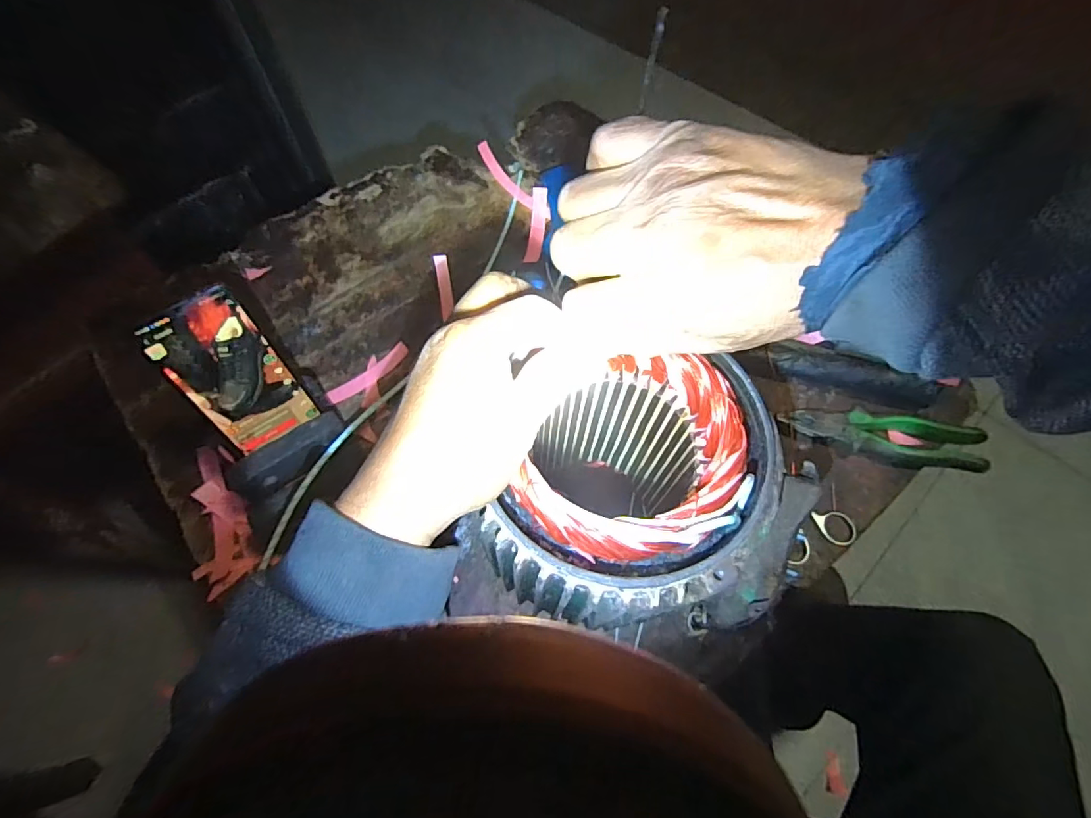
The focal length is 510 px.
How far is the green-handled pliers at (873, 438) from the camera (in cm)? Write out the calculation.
Edge pixels: (780, 418), (986, 441)
Real span across the line of sight ≈ 20.6 cm
Span in pixels = √((986 − 780)² + (441 − 418)²) = 207 px
Depth = focal length × real span / span in pixels = 510 × 20.6 / 207 = 50.8 cm
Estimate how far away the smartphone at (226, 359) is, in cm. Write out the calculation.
Edge pixels: (174, 304), (276, 440)
Real span across the line of sight ≈ 14.0 cm
Span in pixels = √((276 − 174)² + (440 − 304)²) = 170 px
Depth = focal length × real span / span in pixels = 510 × 14.0 / 170 = 42.0 cm
